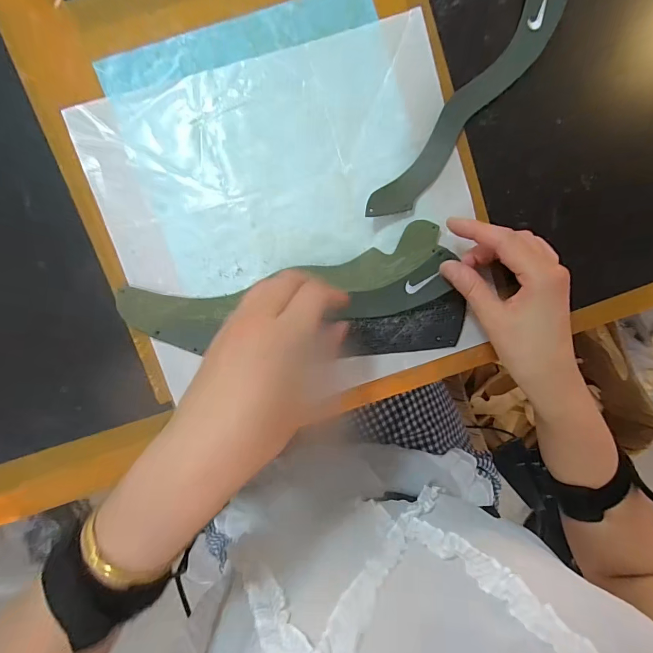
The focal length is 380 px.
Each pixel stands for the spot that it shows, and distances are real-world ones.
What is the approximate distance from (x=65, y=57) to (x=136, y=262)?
0.15 m

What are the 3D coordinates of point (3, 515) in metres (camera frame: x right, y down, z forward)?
(-0.257, 0.153, 0.322)

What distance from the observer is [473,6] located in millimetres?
304

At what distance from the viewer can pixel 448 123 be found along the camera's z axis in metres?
0.30

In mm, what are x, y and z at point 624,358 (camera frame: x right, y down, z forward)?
(592, 64, 695)

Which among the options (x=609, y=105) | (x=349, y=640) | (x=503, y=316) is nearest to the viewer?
(x=349, y=640)

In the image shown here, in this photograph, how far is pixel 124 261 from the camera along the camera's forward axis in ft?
1.00

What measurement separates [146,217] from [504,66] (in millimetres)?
300

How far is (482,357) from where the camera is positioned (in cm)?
30.6

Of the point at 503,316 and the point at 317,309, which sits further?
the point at 503,316

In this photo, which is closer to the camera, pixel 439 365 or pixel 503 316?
pixel 503 316

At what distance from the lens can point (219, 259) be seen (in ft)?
1.01

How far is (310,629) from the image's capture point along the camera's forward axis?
0.20 meters

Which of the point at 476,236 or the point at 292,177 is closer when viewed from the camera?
the point at 476,236

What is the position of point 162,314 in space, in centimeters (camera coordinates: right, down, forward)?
(-12.3, -0.8, 30.5)

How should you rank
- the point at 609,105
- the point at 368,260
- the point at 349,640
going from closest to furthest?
1. the point at 349,640
2. the point at 368,260
3. the point at 609,105

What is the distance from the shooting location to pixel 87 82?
12.26 inches

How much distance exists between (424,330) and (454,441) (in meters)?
0.24

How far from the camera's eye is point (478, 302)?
26.4cm

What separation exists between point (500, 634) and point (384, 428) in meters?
0.28

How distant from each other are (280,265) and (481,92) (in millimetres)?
208

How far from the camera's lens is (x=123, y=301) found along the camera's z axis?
12.00 inches

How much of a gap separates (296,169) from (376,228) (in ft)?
0.25
